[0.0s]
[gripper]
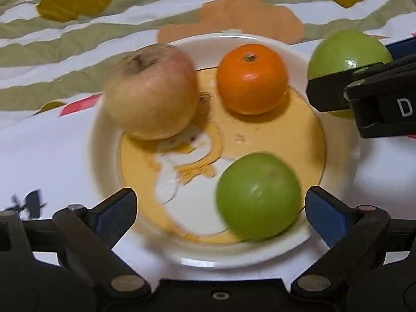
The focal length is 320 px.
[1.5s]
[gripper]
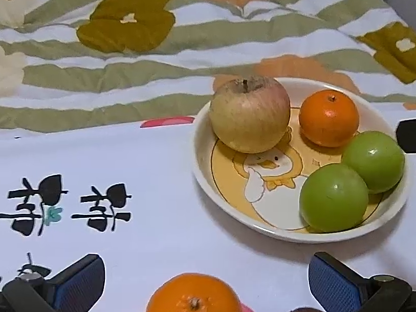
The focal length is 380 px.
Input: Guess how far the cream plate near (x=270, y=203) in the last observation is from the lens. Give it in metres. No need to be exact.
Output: 0.31 metres
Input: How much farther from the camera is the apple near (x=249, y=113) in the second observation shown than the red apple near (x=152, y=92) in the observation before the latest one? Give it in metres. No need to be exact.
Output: 0.10 metres
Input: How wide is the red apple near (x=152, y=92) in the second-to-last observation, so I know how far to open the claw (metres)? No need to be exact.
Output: 0.07 metres
